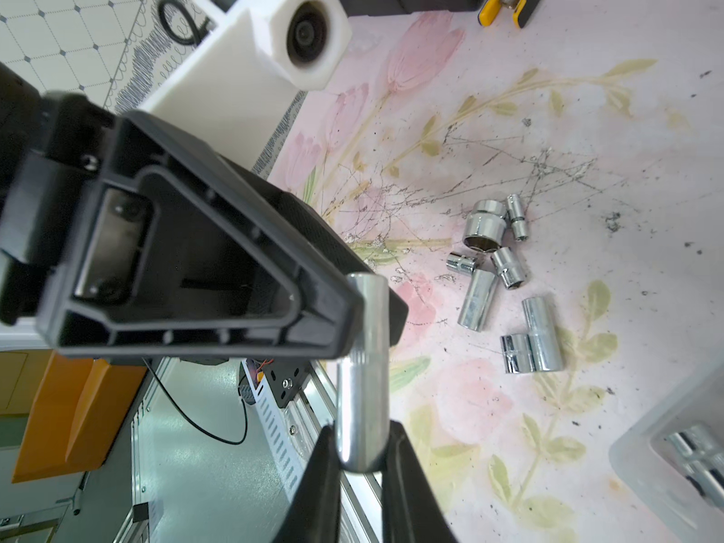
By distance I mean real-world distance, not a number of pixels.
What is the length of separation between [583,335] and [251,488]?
42.4 cm

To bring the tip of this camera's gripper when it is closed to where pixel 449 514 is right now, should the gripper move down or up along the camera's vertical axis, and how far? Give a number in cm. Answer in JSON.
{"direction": "down", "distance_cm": 12.8}

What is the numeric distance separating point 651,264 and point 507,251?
0.276 ft

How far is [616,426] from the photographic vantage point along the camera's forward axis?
0.190 m

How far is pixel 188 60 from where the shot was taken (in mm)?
109

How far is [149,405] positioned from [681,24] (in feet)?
3.380

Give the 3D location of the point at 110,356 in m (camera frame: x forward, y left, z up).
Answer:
(0.080, 0.067, -0.021)

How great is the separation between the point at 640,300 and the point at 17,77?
0.338m

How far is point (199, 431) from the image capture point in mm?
540

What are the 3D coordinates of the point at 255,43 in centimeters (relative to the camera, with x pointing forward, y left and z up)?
(11.1, 4.0, 7.9)

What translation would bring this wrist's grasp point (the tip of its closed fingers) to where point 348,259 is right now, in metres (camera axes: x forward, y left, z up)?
(0.026, 0.005, 0.054)

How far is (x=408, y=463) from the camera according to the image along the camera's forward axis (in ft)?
0.243

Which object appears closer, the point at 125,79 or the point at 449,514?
the point at 449,514

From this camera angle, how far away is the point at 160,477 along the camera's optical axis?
0.607m

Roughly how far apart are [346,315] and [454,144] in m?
0.297

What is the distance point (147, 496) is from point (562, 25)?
96.2 centimetres

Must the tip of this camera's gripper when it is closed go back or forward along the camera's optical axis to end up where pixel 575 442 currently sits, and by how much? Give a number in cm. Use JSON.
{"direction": "forward", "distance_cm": 10.5}

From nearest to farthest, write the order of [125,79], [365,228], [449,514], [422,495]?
[422,495]
[449,514]
[365,228]
[125,79]

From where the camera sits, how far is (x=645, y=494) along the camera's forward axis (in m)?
0.176

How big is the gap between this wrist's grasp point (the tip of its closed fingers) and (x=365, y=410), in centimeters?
2.3

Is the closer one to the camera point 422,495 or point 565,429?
point 422,495

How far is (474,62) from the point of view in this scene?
32.1 centimetres

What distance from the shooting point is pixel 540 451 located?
21.3 centimetres

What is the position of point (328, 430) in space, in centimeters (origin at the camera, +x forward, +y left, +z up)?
(8.7, 1.0, -4.2)

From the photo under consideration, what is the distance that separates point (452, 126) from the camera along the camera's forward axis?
32.2 centimetres

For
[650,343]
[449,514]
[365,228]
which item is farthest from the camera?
[365,228]
